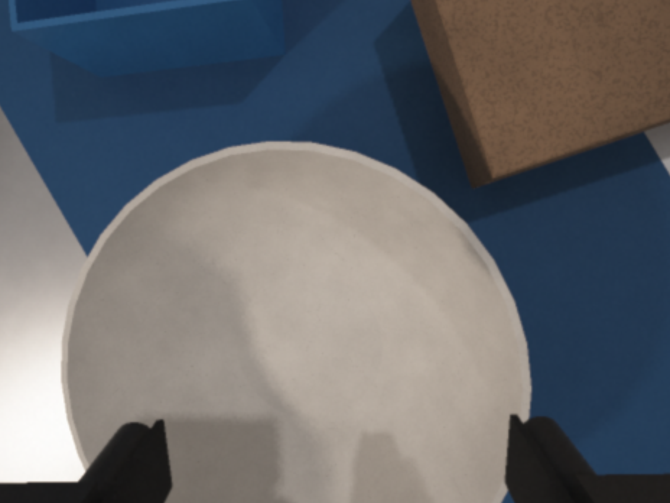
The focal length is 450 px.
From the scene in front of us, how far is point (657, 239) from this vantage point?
21.2 cm

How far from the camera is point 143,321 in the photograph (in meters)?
0.216

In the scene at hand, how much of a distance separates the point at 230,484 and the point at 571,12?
25.3cm

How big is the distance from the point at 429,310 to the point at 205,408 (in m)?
0.126

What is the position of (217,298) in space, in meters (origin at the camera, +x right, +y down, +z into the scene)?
(-0.062, 0.025, 0.234)

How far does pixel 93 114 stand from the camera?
24.6 centimetres

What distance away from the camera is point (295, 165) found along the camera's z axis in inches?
7.25

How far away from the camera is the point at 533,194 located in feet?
0.716

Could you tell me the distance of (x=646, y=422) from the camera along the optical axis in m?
0.217

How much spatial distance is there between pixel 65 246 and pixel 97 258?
0.290ft

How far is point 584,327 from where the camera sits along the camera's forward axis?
218 mm

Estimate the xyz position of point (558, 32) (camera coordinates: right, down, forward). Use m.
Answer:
(0.083, -0.082, 0.167)

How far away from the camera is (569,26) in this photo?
0.167 meters
